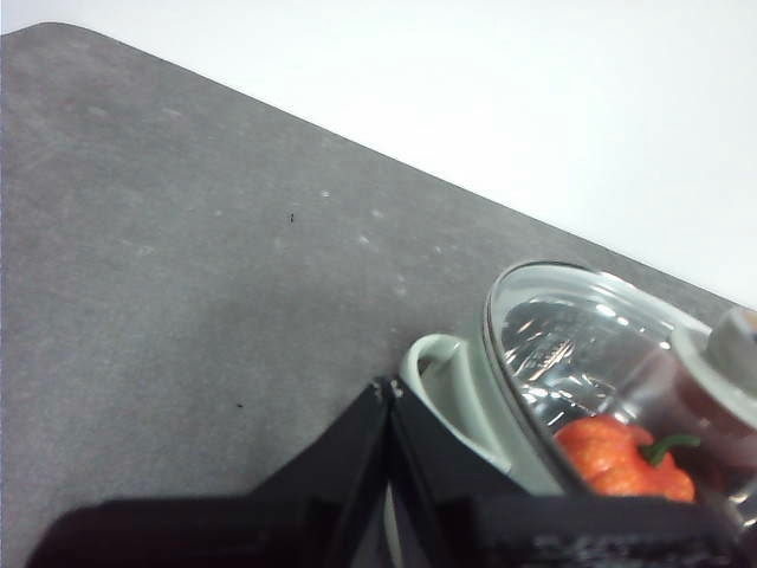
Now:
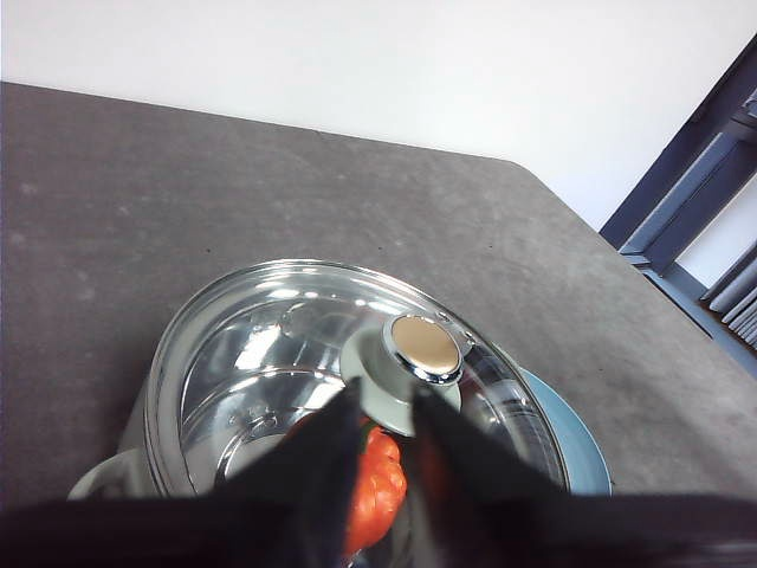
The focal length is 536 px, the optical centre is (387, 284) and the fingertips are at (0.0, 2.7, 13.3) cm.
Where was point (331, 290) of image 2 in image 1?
[643, 326]
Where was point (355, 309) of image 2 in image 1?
[655, 352]
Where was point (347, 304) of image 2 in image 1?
[650, 345]
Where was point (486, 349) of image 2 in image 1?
out of view
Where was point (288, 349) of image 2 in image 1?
[574, 380]
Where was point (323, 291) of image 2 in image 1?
[633, 323]
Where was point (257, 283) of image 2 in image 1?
[583, 287]
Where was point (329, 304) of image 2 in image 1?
[633, 342]
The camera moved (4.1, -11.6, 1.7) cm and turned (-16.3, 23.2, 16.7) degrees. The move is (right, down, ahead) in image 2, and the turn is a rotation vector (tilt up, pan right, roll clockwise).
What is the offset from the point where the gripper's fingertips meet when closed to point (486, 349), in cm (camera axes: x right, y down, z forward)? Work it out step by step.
Same point in image 1: out of view, so can't triangulate
Depth by eye ≈ 37.5 cm
Right of the camera = (x - centre x) × depth / focal length = (486 - 387) × 37.5 / 536 = 6.9 cm
Down from the camera = (y - centre y) × depth / focal length = (349 - 284) × 37.5 / 536 = 4.5 cm
From the fingertips = (right, down, depth) - fingertips = (6.9, 4.5, 37.5) - (0.0, 2.7, 13.3) = (6.9, 1.8, 24.2) cm
Between the fingers? no
